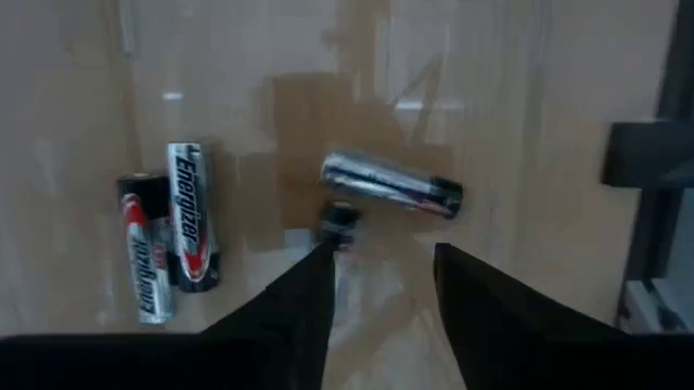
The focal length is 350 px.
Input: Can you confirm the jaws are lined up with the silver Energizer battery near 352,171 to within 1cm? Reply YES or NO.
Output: NO
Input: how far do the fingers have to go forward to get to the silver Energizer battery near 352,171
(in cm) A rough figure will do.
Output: ~2cm
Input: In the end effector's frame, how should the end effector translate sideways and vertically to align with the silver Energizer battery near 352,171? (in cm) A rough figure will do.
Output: 1cm left and 2cm up
